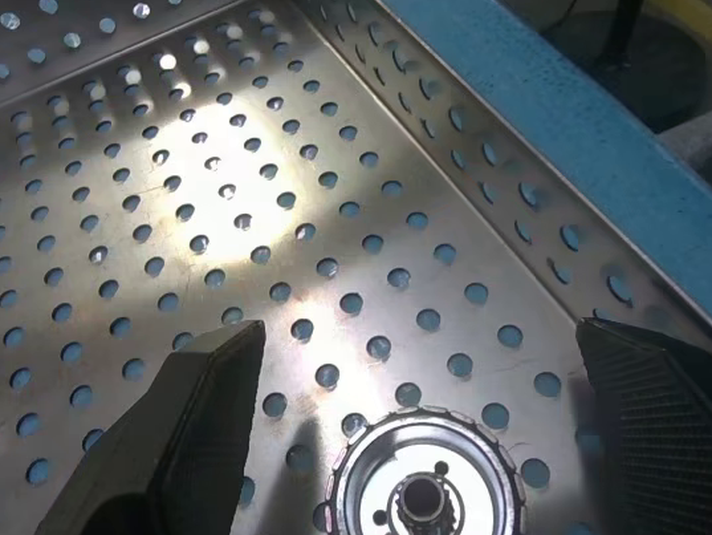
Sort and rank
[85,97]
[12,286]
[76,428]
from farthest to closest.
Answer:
[85,97] → [12,286] → [76,428]

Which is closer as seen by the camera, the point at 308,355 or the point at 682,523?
the point at 682,523

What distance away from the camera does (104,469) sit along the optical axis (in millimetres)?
62

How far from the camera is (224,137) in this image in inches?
7.57

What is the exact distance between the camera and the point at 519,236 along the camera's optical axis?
14.6 centimetres

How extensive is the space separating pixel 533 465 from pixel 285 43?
7.16 inches

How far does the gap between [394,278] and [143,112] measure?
0.417 feet

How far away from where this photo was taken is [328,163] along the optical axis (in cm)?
17.9

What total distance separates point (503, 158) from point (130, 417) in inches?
4.27

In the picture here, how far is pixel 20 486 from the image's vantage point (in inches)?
5.26

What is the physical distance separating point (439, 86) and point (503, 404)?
87 mm

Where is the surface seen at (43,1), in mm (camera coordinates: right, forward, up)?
(-119, 204, 101)

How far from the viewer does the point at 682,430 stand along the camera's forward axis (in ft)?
0.23

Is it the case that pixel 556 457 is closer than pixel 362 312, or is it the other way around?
pixel 556 457

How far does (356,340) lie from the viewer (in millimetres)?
142

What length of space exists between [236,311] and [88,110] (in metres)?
0.12

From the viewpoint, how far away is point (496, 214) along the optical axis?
15.2 cm

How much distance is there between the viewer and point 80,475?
62mm

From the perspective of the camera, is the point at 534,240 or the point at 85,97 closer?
the point at 534,240

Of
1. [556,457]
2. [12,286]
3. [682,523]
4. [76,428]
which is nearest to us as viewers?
[682,523]

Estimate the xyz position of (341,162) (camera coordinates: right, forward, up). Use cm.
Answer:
(-0.5, 17.8, 3.5)

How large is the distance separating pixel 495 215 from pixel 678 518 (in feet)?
0.32

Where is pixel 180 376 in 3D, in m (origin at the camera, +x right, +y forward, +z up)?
(-0.025, 0.076, -0.016)
